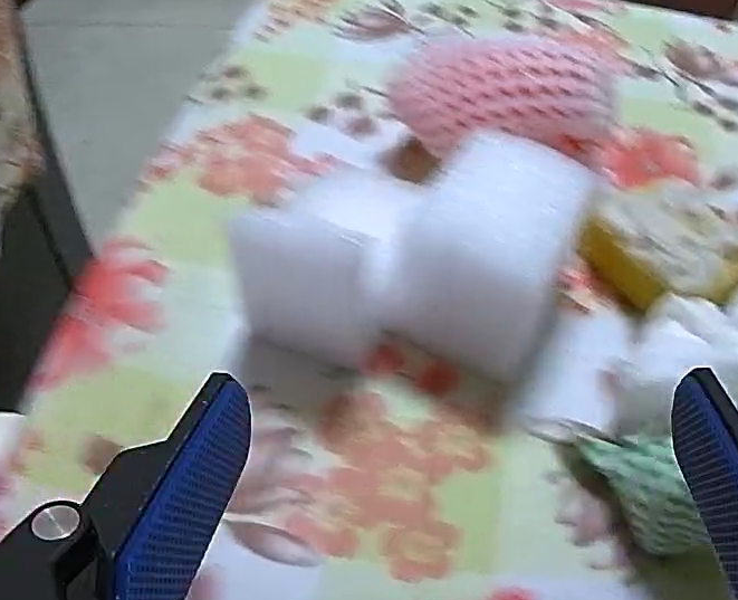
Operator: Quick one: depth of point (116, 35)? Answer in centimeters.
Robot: about 154.2 centimeters
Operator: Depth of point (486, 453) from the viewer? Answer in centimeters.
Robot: about 23.6 centimeters
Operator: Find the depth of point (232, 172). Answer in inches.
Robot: about 12.8 inches
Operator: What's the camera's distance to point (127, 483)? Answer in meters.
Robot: about 0.091 meters
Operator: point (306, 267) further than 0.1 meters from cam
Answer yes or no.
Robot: yes
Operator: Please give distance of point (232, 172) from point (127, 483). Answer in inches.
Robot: about 10.0 inches
